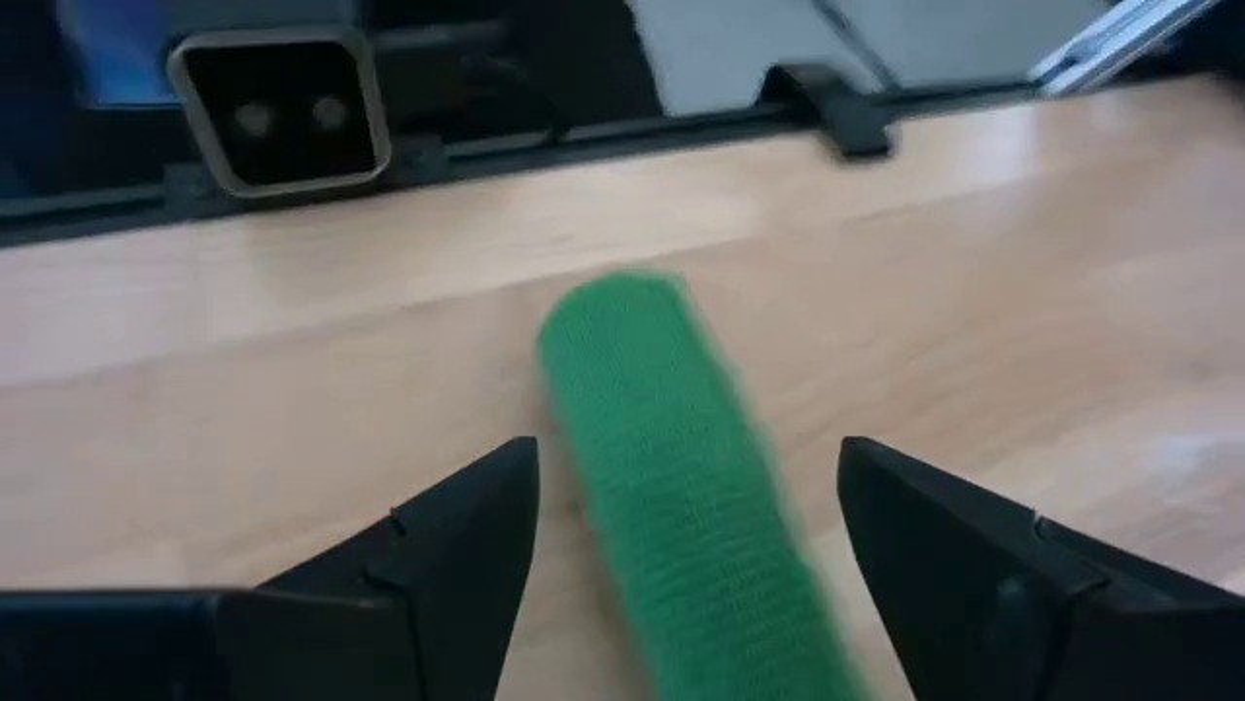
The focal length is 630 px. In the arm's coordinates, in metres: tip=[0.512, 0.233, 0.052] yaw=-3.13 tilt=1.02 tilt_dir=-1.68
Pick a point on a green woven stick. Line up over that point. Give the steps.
Green woven stick: pixel (714, 581)
Spot straight below the gripper: (664, 499)
Gap right in the image: about 0.009 m
Gap up in the image: about -0.014 m
Image right, in the arm's axes = (cos(yaw), sin(yaw)) = (cos(-3.13), sin(-3.13)) = (-1.000, -0.012)
Image up, in the arm's axes = (-sin(yaw), cos(yaw)) = (0.012, -1.000)
Move = gap right * image right + gap up * image up = 0.009 * (-1.000, -0.012) + (-0.014) * (0.012, -1.000) = (-0.009, 0.014) m
New position = tip + move = (0.512, 0.233) + (-0.009, 0.014) = (0.503, 0.247) m
Length of the move = sqrt((-0.009)^2 + 0.014^2) = 0.017 m
Lined up before moving (within 0.02 m)? 0.017 < 0.02, so yes
